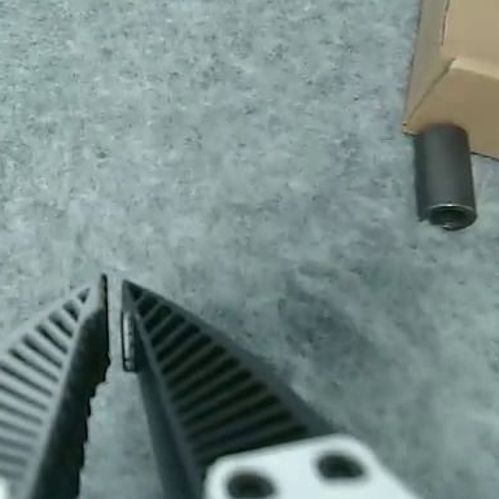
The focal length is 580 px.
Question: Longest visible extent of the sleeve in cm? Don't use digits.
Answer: Four centimetres

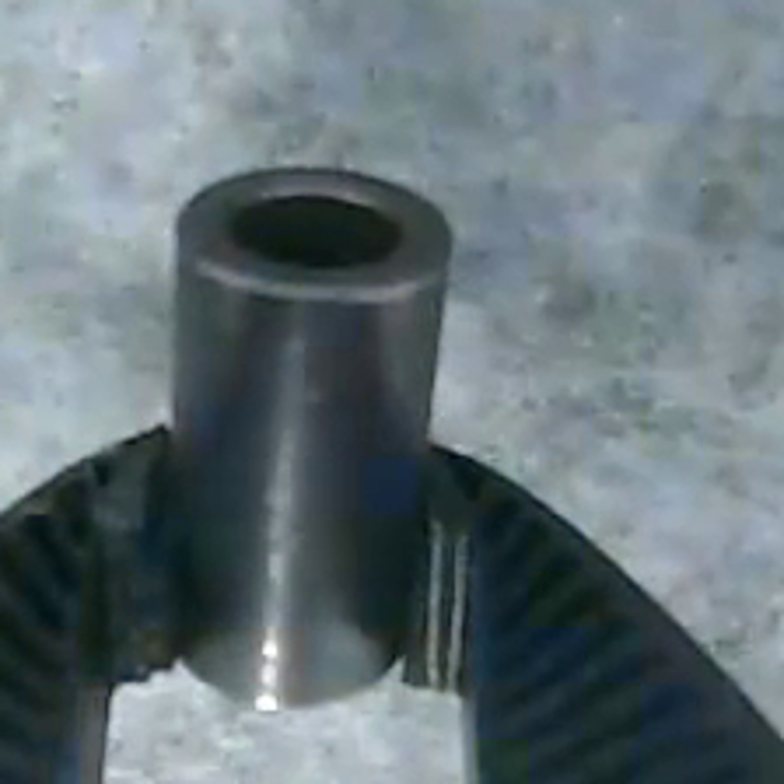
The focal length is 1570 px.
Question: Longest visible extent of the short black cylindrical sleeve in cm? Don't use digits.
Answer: Four centimetres

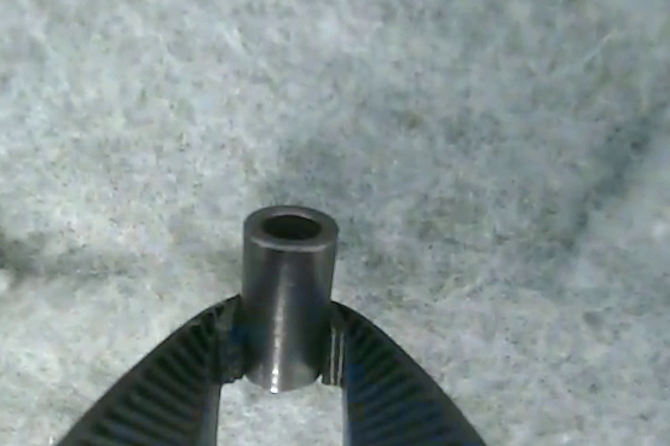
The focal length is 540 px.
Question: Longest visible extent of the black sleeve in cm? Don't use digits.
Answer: Four centimetres

